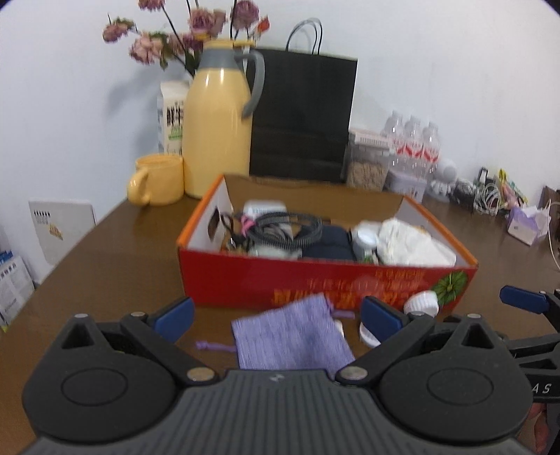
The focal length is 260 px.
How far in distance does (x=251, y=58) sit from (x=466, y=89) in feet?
2.298

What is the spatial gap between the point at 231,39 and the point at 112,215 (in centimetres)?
38.8

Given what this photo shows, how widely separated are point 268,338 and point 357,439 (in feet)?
0.621

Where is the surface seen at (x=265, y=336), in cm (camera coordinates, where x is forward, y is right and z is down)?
(21.9, -1.2, 9.1)

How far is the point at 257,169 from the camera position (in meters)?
0.618

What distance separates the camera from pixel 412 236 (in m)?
0.304

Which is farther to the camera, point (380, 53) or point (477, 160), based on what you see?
point (477, 160)

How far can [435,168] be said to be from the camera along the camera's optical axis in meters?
0.680

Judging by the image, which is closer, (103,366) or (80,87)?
(103,366)

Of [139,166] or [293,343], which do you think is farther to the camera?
[139,166]

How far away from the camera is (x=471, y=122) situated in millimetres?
637

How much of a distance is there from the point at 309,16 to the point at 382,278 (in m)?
0.684

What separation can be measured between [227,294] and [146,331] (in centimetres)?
16.6

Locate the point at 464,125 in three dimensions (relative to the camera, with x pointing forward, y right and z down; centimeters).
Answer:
(64.4, 61.3, -35.7)

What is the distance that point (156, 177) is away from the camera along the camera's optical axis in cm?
43.1

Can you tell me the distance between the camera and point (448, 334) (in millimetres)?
78

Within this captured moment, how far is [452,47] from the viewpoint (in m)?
0.518

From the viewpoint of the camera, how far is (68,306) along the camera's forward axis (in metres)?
0.214

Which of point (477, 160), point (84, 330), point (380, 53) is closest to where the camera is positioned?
point (84, 330)

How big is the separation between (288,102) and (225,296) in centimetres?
48.0

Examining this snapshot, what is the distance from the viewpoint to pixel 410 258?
27.5cm

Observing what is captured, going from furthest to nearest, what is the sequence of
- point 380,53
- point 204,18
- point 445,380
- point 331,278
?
point 380,53 > point 204,18 > point 331,278 > point 445,380

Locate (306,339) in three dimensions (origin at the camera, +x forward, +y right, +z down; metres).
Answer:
(0.217, 0.024, 0.094)
